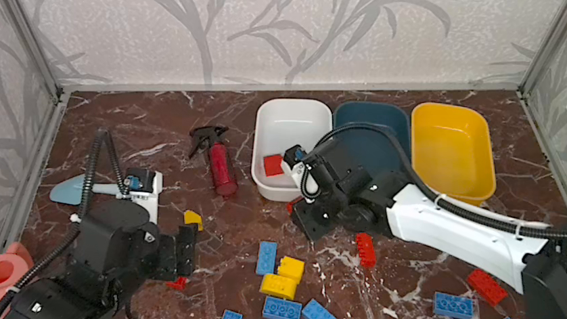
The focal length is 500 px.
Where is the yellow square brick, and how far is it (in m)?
(289, 265), 0.911 m
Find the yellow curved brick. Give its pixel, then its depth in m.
(280, 286), 0.892 m
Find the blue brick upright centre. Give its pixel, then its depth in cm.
(266, 255), 95.0 cm
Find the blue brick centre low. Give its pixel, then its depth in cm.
(281, 309), 86.3 cm
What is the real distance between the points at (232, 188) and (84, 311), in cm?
56.3
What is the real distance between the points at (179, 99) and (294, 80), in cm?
29.2
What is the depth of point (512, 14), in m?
1.119
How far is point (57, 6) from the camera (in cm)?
108.8
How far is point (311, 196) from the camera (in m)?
0.788
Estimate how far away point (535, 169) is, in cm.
108.0
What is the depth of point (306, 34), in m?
1.162
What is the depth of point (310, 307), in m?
0.873
